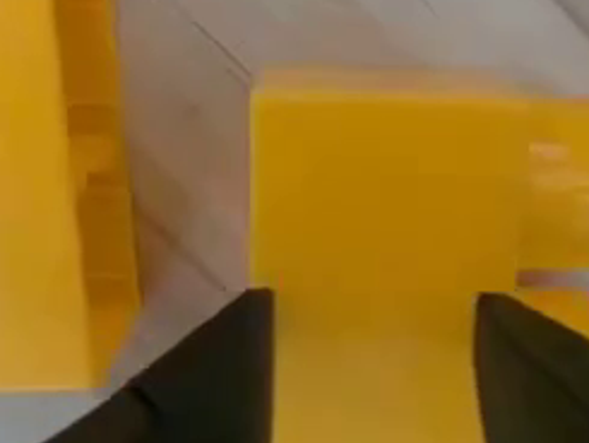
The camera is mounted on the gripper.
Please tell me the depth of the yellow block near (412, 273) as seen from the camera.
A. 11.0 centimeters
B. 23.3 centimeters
A.
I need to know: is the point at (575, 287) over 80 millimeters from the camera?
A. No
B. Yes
B.
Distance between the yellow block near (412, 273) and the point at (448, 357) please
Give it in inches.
0.5 inches
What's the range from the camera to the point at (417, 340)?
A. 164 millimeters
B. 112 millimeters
B.
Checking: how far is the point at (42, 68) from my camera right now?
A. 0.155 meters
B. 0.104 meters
B.
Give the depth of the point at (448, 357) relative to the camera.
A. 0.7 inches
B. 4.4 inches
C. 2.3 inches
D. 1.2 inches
B.
